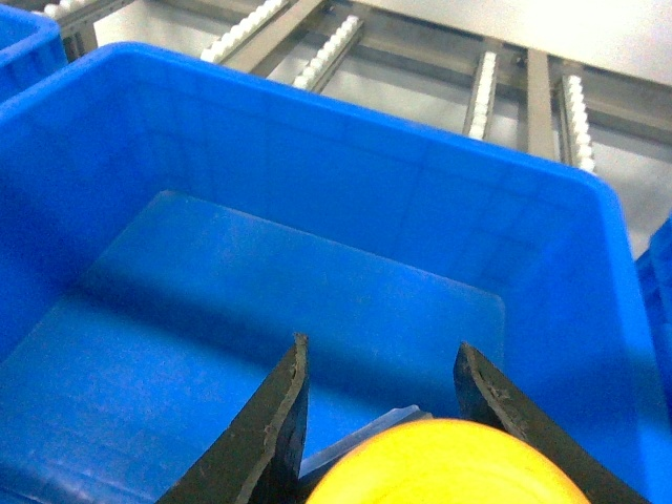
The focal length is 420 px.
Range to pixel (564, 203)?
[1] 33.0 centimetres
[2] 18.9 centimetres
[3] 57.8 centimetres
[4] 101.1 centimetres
1
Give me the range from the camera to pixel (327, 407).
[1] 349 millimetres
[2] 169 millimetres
1
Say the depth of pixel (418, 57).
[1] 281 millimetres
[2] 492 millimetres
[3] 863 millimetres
3
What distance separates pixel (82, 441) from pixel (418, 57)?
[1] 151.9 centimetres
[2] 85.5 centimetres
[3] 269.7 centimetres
2
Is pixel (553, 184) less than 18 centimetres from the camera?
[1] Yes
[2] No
2
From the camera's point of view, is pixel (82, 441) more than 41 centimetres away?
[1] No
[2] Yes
1
